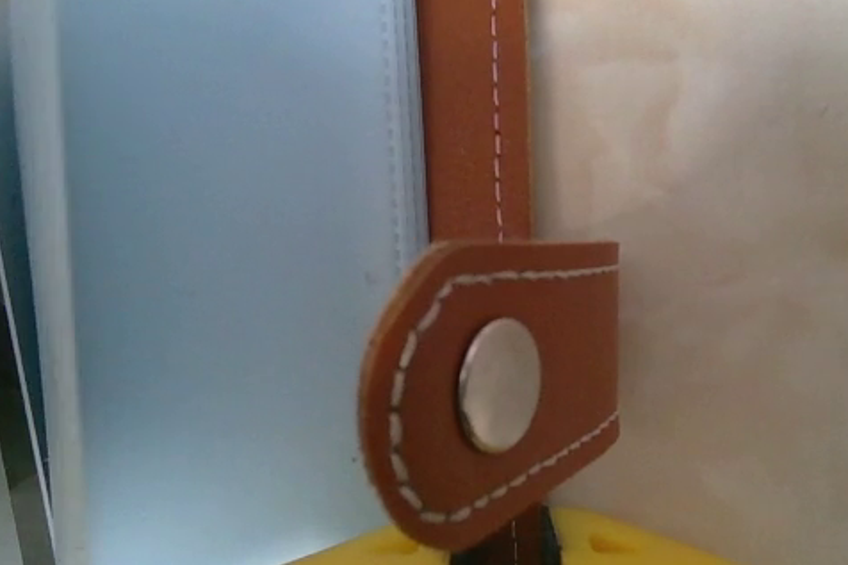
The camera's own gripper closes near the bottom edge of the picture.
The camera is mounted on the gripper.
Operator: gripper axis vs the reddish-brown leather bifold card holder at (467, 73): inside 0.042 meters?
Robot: Nope.
